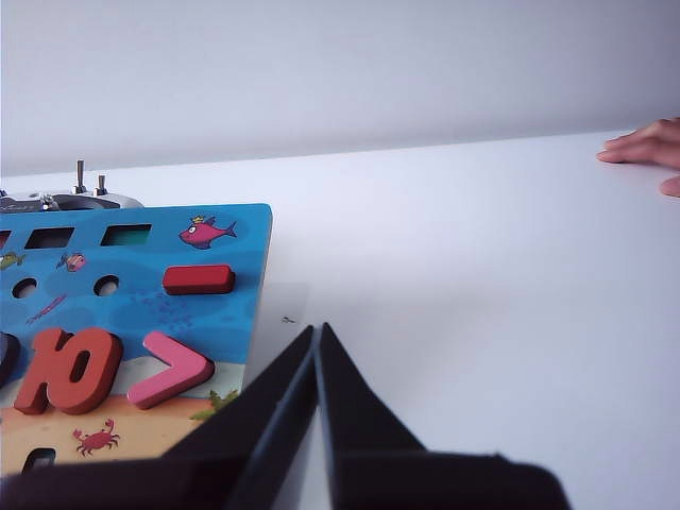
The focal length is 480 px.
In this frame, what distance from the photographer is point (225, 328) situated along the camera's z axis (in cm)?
22.4

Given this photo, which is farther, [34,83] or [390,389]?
[34,83]

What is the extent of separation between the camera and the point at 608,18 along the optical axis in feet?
1.52

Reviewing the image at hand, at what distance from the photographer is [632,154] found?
1.409ft

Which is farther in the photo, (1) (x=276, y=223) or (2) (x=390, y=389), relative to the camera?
(1) (x=276, y=223)

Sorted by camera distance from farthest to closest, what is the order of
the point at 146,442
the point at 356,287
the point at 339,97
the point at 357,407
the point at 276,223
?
the point at 339,97
the point at 276,223
the point at 356,287
the point at 146,442
the point at 357,407

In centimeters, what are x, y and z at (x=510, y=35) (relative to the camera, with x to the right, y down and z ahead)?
(16.2, -21.5, 47.8)

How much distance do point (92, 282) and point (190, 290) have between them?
0.190 feet

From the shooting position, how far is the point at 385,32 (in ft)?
1.58

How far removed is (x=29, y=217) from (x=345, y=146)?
34.2 cm

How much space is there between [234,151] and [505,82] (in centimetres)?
30.8

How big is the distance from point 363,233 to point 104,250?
200 mm

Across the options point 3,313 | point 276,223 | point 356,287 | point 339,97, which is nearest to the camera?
point 3,313

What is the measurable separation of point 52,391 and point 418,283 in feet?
0.74

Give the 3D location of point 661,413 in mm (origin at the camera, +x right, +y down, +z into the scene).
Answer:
(156, 80, 240)

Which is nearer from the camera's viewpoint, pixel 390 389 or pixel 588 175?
pixel 390 389

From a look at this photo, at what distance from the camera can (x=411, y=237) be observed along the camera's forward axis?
387mm

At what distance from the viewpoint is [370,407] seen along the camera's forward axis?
7.9cm

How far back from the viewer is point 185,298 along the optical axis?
23.8 centimetres

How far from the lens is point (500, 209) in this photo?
40.8 cm

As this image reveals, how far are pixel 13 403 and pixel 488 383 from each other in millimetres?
229

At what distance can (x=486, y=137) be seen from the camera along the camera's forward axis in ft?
1.77

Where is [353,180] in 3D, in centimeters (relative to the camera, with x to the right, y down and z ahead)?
(0.7, -7.4, 48.3)
